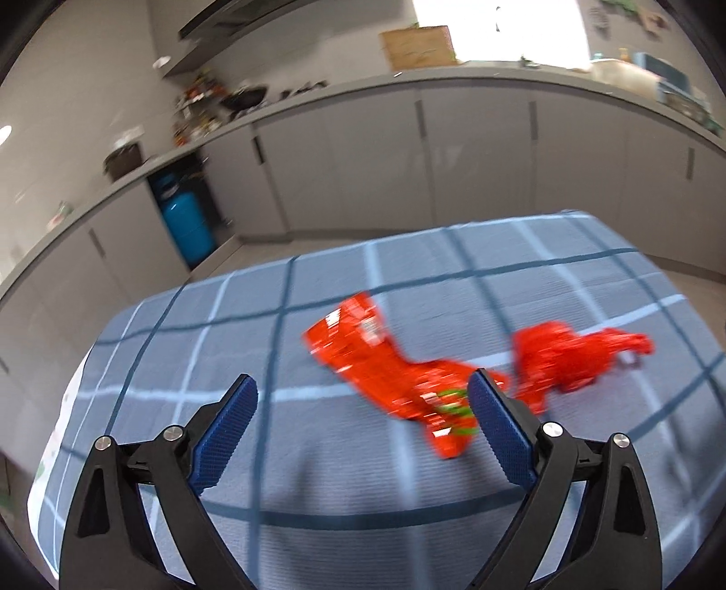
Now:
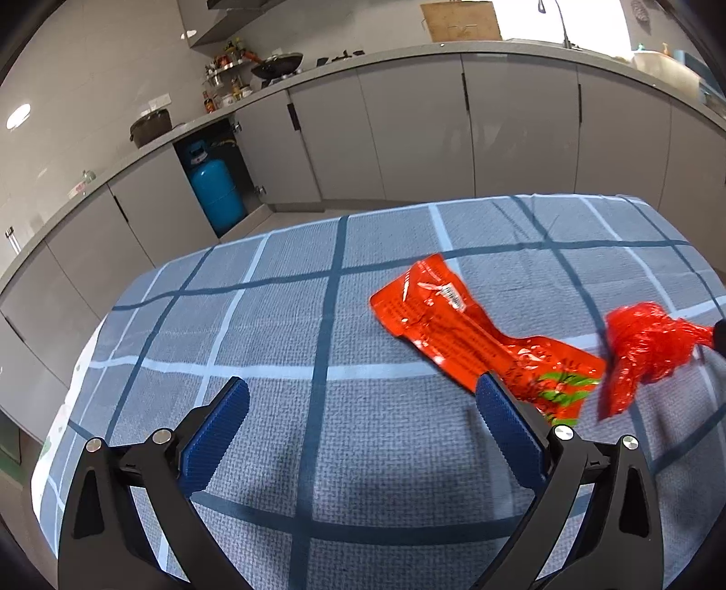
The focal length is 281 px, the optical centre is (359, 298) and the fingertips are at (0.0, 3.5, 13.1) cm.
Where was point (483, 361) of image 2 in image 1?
[393, 382]
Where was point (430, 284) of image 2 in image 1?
[352, 320]
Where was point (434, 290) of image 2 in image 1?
[355, 325]
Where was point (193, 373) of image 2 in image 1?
[169, 399]
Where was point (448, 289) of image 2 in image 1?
[368, 323]
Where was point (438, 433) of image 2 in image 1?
[359, 439]
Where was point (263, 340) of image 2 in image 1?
[225, 370]
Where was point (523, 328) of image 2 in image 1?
[435, 351]
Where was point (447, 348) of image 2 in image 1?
[365, 372]
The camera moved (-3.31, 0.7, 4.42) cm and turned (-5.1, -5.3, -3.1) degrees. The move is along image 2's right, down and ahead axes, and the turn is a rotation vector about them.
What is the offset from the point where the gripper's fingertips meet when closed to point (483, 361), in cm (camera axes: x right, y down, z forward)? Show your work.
Same point in image 1: (393, 382)
Lens distortion: too large to triangulate
Estimated depth ~ 14.8 cm
Right of the camera ~ 7.1 cm
Down from the camera ~ 3.7 cm
Offset = (right, down, depth) - fingertips = (7.1, 3.7, 14.8) - (0.0, 3.5, 13.1) = (7.1, 0.2, 1.7) cm
Between the fingers? no
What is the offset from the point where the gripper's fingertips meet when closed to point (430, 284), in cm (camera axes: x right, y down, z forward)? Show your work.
Same point in image 1: (352, 320)
Lens distortion: small
With the camera's turn undone = (352, 320) rotated by (5.1, 5.3, 3.1) degrees = (378, 295)
Shift in x = 378 - 430 = -52 px
Pixels from centre = 378 - 359 = 19 px
Depth = (focal length * move right - pixels from centre * move ahead) / shift = (281 * (-3.31) - 19 * 4.42) / (-52) = (-930.11 - 83.98) / (-52) = -1014.09 / (-52) = 19.5 cm
Right of the camera = (x - centre x) * depth / focal length = (430 - 359) * 19.5 / 281 = 4.9 cm
Down from the camera = (y - centre y) * depth / focal length = (284 - 298) * 19.5 / 281 = -1.0 cm
Offset = (right, down, depth) - fingertips = (4.9, -1.0, 19.5) - (0.0, 3.5, 13.1) = (4.9, -4.5, 6.4) cm
Between the fingers? no
